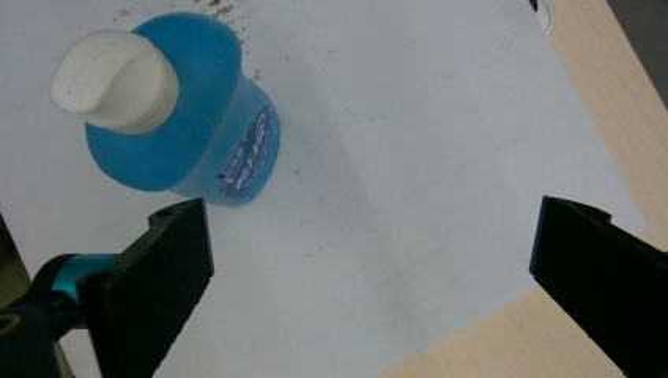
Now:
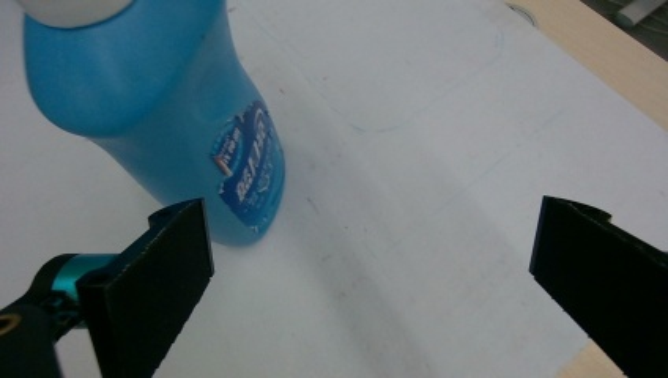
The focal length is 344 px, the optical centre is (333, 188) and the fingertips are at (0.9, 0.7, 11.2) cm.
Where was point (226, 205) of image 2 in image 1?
[226, 197]
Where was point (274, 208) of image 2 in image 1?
[266, 179]
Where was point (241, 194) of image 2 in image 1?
[239, 184]
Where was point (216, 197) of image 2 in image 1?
[219, 196]
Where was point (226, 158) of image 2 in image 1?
[229, 172]
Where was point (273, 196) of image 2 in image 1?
[265, 171]
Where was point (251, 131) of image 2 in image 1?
[252, 139]
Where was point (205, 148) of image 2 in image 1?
[214, 174]
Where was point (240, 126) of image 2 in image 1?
[243, 144]
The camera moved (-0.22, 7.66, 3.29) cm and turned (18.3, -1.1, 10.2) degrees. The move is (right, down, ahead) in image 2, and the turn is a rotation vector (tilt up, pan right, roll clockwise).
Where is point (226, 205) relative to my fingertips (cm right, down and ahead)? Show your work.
Same point in image 1: (226, 197)
Lens distortion: small
Without the rotation = (226, 197) rotated by (-18.3, 1.1, -10.2) degrees = (240, 331)
Shift in y = 331 - 205 = 126 px
Pixels from centre = 331 - 188 = 143 px
Depth = (focal length * move down - pixels from centre * move ahead) / shift = (344 * 7.66 - 143 * 3.29) / 126 = (2635.04 - 470.47) / 126 = 2164.57 / 126 = 17.2 cm
Right of the camera = (x - centre x) * depth / focal length = (226 - 333) * 17.2 / 344 = -5.3 cm
Down from the camera = (y - centre y) * depth / focal length = (205 - 188) * 17.2 / 344 = 0.8 cm
Offset = (right, down, depth) - fingertips = (-5.3, 0.8, 17.2) - (0.9, 0.7, 11.2) = (-6.2, 0.1, 6.0) cm
If I closed now, would that point be between the fingertips? no
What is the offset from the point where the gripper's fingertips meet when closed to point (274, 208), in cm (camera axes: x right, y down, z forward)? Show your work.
Same point in image 1: (266, 179)
Lens distortion: small
Without the rotation = (266, 179) rotated by (-18.3, 1.1, -10.2) degrees = (279, 303)
Shift in y = 303 - 208 = 95 px
Pixels from centre = 303 - 188 = 115 px
Depth = (focal length * move down - pixels from centre * move ahead) / shift = (344 * 7.66 - 115 * 3.29) / 95 = (2635.04 - 378.35) / 95 = 2256.69 / 95 = 23.8 cm
Right of the camera = (x - centre x) * depth / focal length = (274 - 333) * 23.8 / 344 = -4.1 cm
Down from the camera = (y - centre y) * depth / focal length = (208 - 188) * 23.8 / 344 = 1.4 cm
Offset = (right, down, depth) - fingertips = (-4.1, 1.4, 23.8) - (0.9, 0.7, 11.2) = (-5.0, 0.7, 12.6) cm
If I closed now, would that point be between the fingertips? no
